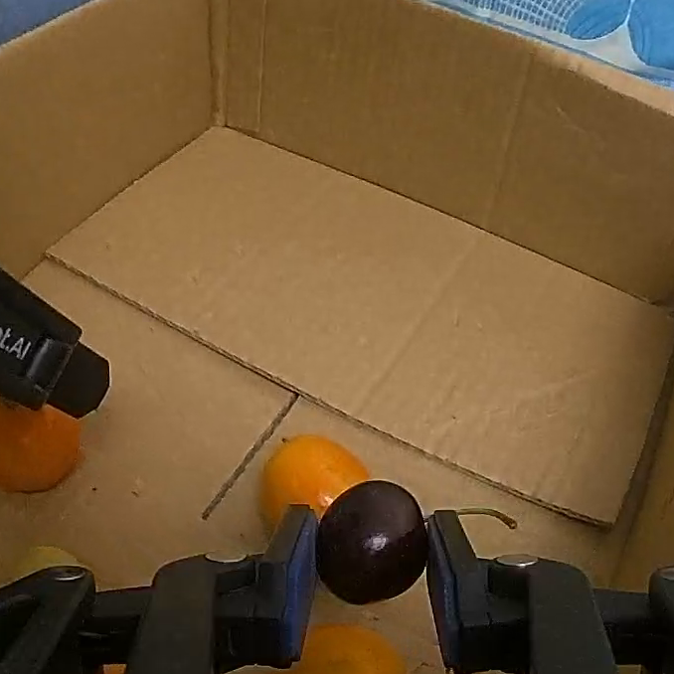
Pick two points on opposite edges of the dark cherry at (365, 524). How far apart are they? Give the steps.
True size ≈ 2.3 cm
Endpoints: (357, 484), (382, 599)
Size in the image = √((382 - 357)² + (599 - 484)²) = 118 px
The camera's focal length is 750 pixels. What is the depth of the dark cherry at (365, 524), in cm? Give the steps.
Distance from the camera = focal length × true size / size in the image = 750 × 2.3 / 118 = 14.6 cm
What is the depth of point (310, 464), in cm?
22.5
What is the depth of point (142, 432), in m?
0.261
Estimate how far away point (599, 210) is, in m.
0.316
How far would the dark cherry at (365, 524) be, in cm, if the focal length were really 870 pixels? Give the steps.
Distance from the camera = focal length × true size / size in the image = 870 × 2.3 / 118 = 17.0 cm
